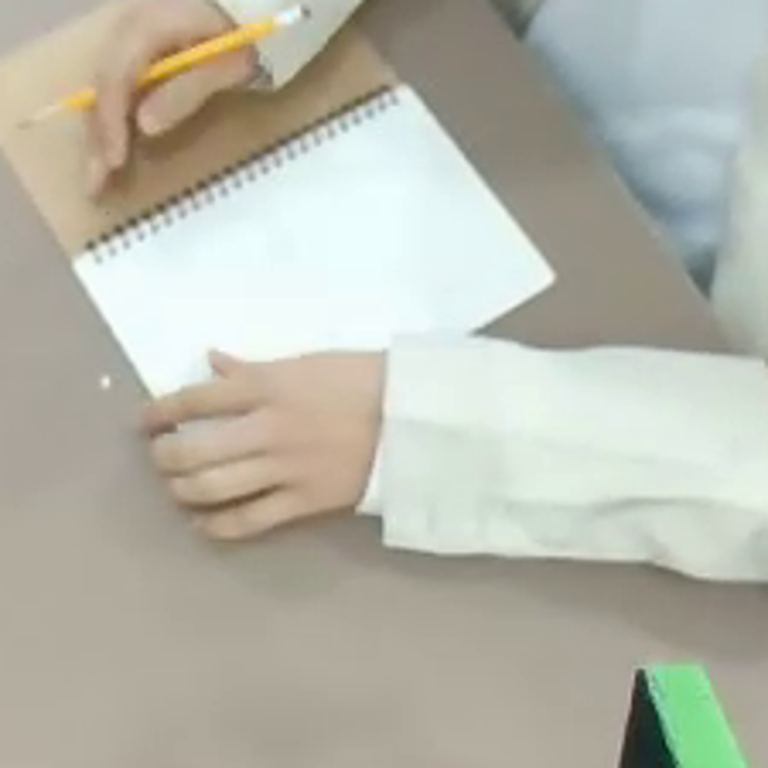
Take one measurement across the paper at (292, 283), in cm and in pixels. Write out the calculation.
Actual span ≈ 20.6 cm
Endpoints: (135, 367), (481, 183)
Apparent span = √((481 − 135)² + (367 − 183)²) = 392 px
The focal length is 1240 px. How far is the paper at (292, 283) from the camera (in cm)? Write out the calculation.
Distance from the camera = focal length × actual span / apparent span = 1240 × 20.6 / 392 = 65.2 cm
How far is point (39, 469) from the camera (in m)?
0.584
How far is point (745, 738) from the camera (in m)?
0.566
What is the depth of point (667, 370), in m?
0.559
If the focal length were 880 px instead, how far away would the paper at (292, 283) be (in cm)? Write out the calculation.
Distance from the camera = focal length × actual span / apparent span = 880 × 20.6 / 392 = 46.2 cm
